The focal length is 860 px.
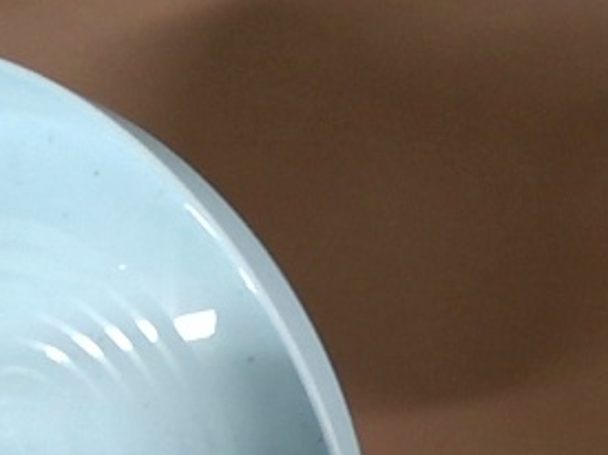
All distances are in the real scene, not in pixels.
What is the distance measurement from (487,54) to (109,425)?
19.9 centimetres

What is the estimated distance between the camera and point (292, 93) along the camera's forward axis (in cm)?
33.9

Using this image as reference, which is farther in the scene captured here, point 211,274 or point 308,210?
point 308,210

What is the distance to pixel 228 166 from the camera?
1.187 ft

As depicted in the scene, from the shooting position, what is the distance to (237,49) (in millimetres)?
338

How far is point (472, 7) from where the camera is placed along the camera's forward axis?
305mm

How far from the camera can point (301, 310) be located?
0.147 m

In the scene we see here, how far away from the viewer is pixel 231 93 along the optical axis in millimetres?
347

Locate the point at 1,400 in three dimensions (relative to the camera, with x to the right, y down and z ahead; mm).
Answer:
(-63, 37, 190)

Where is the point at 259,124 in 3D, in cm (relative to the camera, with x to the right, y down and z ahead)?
(-1.7, -4.1, 34.9)

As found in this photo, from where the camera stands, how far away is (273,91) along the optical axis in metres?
0.341

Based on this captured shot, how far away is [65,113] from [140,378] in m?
0.052

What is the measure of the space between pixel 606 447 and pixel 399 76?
0.194 m

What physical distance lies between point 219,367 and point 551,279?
0.708 feet

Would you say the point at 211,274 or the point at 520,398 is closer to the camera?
the point at 211,274

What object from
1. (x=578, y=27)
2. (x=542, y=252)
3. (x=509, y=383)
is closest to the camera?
(x=578, y=27)

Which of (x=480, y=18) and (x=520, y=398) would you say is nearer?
(x=480, y=18)

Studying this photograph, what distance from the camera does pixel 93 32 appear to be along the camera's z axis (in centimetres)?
35.1

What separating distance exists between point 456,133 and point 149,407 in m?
0.193

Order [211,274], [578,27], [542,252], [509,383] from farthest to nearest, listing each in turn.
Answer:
[509,383] → [542,252] → [578,27] → [211,274]

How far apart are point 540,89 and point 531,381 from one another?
5.25 inches

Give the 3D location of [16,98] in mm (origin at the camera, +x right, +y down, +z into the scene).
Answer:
(-52, -24, 167)

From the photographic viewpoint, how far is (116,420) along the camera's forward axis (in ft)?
0.580
